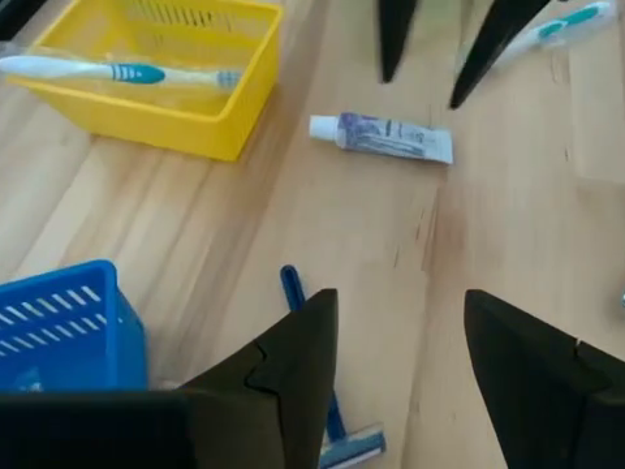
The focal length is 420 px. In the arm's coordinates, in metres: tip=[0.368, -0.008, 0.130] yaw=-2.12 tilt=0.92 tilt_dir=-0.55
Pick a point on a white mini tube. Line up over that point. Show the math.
White mini tube: at (360, 132)
Where the gripper would land: (385, 412)
Gap right in the picture ≈ -0.014 m
Gap up in the picture ≈ 0.173 m
Picture right, in the arm's axes = (cos(yaw), sin(yaw)) = (cos(-2.12), sin(-2.12)) = (-0.522, -0.853)
Picture up, in the arm's axes = (-sin(yaw), cos(yaw)) = (0.853, -0.522)
Move = gap right × picture right + gap up × picture up = -0.014 × (-0.522, -0.853) + 0.173 × (0.853, -0.522) = (0.155, -0.078) m
New position = tip + move = (0.368, -0.008) + (0.155, -0.078) = (0.523, -0.086) m
Distance to move = √(0.155² + (-0.078)²) = 0.174 m
Lined up before moving (within 0.02 m)? 0.174 ≥ 0.02, so no
